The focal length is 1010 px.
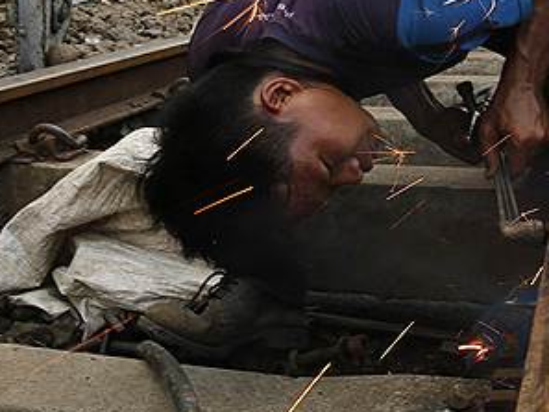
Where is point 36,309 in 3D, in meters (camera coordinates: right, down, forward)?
(-0.56, 0.24, 2.50)

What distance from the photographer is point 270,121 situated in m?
1.94

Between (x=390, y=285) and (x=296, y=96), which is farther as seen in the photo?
(x=390, y=285)

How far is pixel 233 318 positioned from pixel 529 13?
976mm

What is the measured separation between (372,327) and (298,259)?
0.85 feet

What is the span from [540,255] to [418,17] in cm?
90

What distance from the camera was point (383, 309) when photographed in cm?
266

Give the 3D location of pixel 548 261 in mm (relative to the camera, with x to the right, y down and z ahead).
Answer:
(426, 86, 1562)

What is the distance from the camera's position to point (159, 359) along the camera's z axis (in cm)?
184

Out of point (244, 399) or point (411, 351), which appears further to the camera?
point (411, 351)

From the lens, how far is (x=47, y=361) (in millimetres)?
1922

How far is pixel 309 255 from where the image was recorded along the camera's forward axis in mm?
2800

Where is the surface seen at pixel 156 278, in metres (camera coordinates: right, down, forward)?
(-0.28, 0.17, 2.49)

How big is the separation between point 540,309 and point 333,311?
1.26 meters

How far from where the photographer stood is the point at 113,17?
627 centimetres

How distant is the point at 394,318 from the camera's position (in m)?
2.65

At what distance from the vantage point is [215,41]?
2185 mm

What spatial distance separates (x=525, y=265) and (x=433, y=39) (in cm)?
89

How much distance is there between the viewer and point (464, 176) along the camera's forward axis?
2.74m

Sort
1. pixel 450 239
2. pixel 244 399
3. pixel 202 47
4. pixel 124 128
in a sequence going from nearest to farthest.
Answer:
pixel 244 399 < pixel 202 47 < pixel 450 239 < pixel 124 128

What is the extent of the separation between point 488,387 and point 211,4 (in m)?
1.08

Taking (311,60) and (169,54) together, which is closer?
(311,60)

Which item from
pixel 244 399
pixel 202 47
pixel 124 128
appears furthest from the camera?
pixel 124 128
